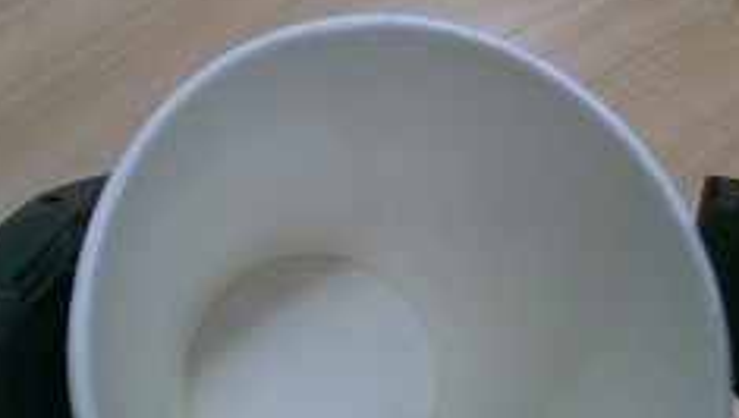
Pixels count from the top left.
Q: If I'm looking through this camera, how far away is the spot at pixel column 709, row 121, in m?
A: Depth: 0.191 meters.
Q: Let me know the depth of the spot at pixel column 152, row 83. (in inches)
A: That's 6.3 inches.
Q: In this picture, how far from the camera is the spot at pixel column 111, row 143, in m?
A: Close to 0.152 meters.
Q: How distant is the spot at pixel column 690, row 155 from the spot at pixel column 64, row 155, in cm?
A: Estimated: 15.8 centimeters.
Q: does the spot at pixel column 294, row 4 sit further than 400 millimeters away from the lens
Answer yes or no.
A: no
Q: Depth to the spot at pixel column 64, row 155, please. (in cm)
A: Depth: 14.9 centimeters.
